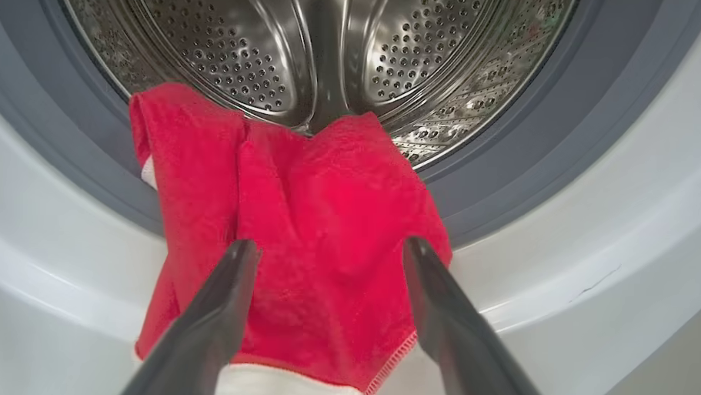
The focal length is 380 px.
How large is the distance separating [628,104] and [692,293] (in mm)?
144

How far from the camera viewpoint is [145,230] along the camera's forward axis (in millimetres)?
246

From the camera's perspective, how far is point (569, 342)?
0.925ft

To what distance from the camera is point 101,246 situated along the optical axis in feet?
0.801

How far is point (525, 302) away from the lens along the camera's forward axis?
10.82 inches

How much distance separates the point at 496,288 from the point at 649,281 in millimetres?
92

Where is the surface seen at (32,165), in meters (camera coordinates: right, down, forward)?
(-0.190, -0.020, 0.211)

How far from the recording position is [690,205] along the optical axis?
0.741 ft

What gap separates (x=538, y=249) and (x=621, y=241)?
50mm

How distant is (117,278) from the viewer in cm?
25.6

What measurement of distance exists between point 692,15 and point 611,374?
274mm

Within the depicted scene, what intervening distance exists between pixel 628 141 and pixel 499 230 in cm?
8.2

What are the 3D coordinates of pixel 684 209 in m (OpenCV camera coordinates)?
(0.197, 0.007, 0.227)

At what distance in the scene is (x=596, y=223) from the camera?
0.238 metres

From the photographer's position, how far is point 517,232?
244mm

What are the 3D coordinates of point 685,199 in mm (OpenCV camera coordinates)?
(195, 1, 224)

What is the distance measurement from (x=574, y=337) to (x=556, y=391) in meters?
0.079

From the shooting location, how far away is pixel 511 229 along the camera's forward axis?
24.2 centimetres
